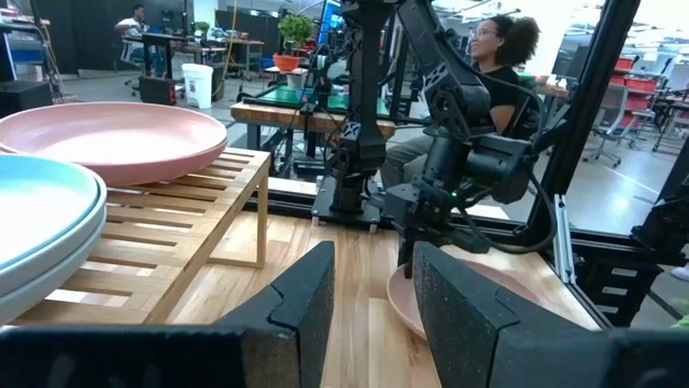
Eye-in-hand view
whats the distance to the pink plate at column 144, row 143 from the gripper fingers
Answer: 34.6 cm
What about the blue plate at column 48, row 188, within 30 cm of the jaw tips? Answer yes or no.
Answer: Yes
